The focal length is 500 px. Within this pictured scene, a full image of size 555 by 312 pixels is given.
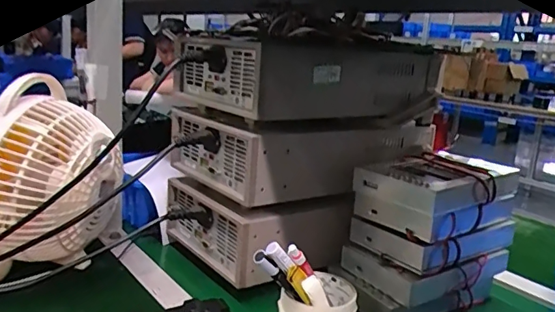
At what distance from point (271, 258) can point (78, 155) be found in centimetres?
25.7

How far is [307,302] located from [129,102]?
0.45m

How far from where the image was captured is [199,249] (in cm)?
69.3

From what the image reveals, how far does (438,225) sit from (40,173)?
1.468 ft

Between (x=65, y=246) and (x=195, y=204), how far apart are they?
0.17m

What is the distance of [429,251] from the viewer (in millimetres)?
583

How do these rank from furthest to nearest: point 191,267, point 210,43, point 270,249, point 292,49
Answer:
point 191,267, point 210,43, point 292,49, point 270,249

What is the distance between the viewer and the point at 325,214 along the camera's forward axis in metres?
0.71

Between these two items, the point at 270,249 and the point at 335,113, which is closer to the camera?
the point at 270,249

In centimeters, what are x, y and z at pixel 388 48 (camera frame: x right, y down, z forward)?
(15.2, -14.7, 68.6)

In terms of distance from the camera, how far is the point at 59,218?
1.873 feet

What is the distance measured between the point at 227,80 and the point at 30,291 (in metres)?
0.33

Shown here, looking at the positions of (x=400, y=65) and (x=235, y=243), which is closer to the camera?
(x=235, y=243)

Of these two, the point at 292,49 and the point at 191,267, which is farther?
the point at 191,267

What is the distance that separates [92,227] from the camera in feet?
2.05

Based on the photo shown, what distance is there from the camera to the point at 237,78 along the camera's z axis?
0.61m

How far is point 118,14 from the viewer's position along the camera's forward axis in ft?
2.40

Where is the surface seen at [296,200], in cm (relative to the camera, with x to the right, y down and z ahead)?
(2.4, 5.8, 65.0)

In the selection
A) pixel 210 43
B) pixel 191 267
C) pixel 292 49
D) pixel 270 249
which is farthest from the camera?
pixel 191 267

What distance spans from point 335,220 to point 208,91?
258 millimetres

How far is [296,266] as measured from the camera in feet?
1.71

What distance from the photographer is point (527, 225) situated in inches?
37.74

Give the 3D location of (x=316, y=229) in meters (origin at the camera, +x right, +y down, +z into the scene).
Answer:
(0.055, 0.103, 0.707)
